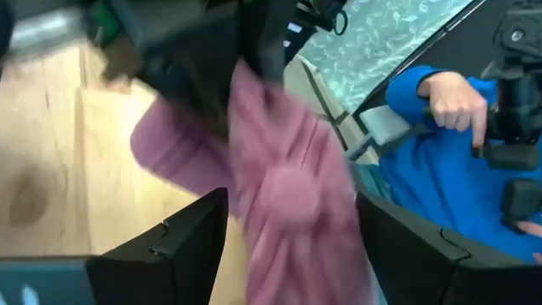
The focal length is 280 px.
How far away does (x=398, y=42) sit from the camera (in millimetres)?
2000

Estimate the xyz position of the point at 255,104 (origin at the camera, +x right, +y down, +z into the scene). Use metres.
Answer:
(-0.006, -0.018, 0.106)

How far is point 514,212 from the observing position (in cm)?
45.6

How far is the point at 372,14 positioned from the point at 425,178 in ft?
6.21

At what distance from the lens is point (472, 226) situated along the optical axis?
23.36 inches

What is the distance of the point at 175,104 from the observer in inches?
4.71

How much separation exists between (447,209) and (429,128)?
8.64 inches

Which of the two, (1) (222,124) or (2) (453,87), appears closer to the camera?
(1) (222,124)

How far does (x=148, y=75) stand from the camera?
4.26 inches

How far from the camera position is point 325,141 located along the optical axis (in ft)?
0.36

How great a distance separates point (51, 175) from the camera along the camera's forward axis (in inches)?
7.31

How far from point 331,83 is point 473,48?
3.438 ft

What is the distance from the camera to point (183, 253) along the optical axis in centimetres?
6.3

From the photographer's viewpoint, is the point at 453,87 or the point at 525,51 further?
the point at 453,87

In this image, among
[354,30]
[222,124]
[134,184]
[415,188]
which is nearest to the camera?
[222,124]

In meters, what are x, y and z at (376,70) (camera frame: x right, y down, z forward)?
(0.807, -0.629, 2.125)

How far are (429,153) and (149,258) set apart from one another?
75.7cm

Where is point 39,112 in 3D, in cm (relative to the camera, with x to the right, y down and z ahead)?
(-17.0, -2.9, 20.3)

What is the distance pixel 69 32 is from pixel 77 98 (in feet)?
0.60

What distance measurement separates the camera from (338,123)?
7.270 feet

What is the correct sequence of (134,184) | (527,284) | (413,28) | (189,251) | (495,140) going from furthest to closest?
(413,28), (495,140), (134,184), (189,251), (527,284)

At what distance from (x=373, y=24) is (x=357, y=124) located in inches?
30.85

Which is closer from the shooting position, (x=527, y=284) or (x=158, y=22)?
(x=527, y=284)
